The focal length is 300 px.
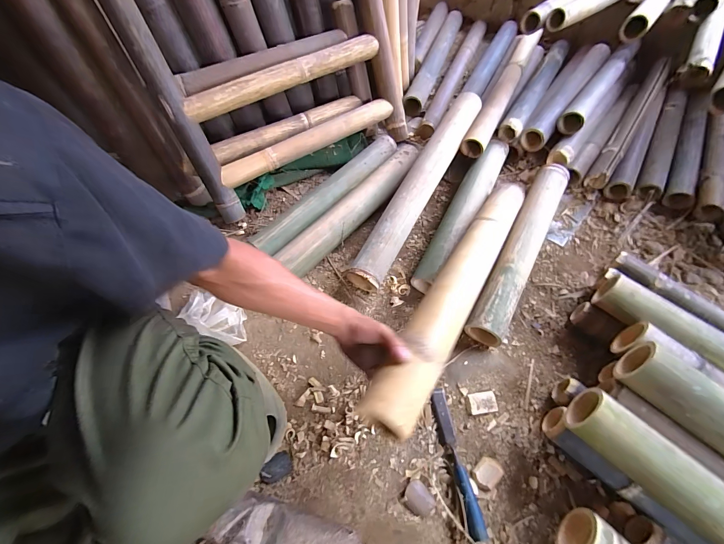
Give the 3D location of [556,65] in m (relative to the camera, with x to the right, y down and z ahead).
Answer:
(0.631, -0.671, 0.991)

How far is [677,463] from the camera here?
16.11 inches

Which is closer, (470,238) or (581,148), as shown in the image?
(470,238)

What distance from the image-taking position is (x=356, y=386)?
1.961 ft

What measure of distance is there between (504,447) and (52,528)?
62.2 cm

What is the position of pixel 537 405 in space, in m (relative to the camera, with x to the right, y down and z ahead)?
(0.334, 0.254, 0.580)

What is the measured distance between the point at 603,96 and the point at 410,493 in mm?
1085

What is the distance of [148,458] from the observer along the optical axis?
188 mm

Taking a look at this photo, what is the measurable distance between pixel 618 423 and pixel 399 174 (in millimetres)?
651

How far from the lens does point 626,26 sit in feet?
2.383

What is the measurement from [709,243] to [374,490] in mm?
954

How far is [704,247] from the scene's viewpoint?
73.3 centimetres

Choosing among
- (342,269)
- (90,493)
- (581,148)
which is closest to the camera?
(90,493)

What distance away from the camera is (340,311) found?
1.520ft

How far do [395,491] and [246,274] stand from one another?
0.436m

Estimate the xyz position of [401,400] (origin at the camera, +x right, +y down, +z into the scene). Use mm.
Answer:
(51, 166, 395)

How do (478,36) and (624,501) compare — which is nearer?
(624,501)

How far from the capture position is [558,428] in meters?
0.505

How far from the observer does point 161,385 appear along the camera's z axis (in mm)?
225

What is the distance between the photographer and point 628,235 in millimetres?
764

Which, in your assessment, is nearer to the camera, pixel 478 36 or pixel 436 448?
pixel 436 448

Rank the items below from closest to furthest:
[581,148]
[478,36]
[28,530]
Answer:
1. [28,530]
2. [581,148]
3. [478,36]

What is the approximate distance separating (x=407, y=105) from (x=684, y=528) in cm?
109.8
